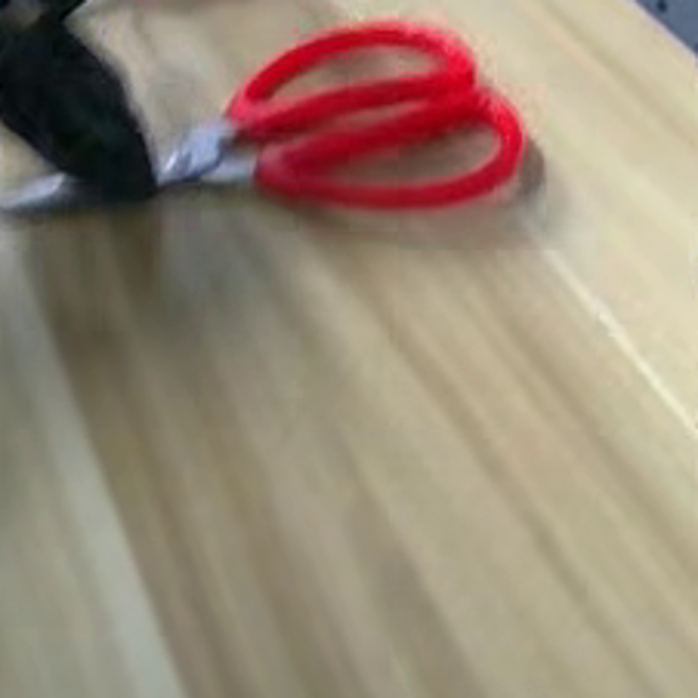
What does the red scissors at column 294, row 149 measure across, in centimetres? Around 9 centimetres across.
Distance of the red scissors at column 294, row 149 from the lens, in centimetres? It's 36 centimetres away.
